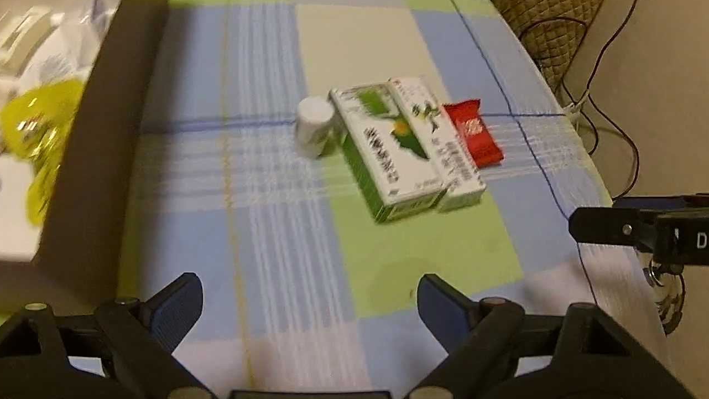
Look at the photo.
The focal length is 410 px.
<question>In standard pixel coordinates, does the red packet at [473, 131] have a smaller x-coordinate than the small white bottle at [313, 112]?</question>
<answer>no</answer>
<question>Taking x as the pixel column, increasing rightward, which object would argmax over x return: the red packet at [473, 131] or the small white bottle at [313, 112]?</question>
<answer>the red packet</answer>
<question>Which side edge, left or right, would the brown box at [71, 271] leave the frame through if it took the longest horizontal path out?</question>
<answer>right</answer>
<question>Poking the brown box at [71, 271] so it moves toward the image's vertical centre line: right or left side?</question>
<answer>left</answer>
